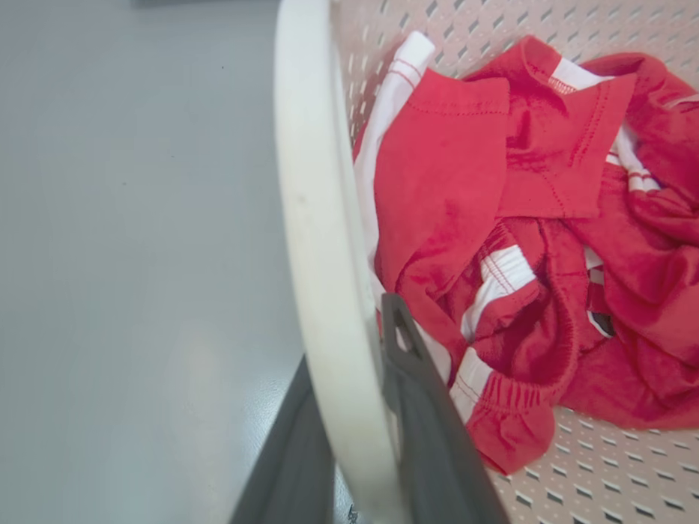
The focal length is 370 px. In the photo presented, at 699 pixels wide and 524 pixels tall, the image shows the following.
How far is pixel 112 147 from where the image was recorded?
35.4 centimetres

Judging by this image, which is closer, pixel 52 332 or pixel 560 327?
pixel 560 327

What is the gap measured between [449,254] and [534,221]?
0.06 meters

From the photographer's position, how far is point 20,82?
351mm

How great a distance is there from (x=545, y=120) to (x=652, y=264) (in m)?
0.09

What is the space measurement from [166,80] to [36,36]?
0.12 m

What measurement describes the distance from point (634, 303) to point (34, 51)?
0.52m

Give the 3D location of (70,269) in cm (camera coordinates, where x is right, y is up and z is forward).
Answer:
(-23.9, -0.6, 33.2)

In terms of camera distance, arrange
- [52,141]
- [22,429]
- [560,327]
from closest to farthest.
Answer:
1. [560,327]
2. [22,429]
3. [52,141]

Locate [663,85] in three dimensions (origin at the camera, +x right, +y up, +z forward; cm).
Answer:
(17.4, 9.9, 19.5)

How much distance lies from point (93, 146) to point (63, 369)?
0.20 meters

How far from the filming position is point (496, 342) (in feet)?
0.63

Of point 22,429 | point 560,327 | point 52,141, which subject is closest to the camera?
point 560,327

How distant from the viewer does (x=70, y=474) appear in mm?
253

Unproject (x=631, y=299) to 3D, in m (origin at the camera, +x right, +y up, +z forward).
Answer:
(0.149, -0.019, 0.185)

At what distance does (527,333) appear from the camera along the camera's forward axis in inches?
7.52

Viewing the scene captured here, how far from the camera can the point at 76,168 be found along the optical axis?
34.6 cm

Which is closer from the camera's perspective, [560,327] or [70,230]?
[560,327]

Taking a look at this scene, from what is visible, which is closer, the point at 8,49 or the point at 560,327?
the point at 560,327

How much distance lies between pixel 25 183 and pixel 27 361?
6.02 inches

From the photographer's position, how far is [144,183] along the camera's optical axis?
35.1 centimetres

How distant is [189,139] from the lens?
1.164 ft

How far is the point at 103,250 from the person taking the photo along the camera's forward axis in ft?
1.11
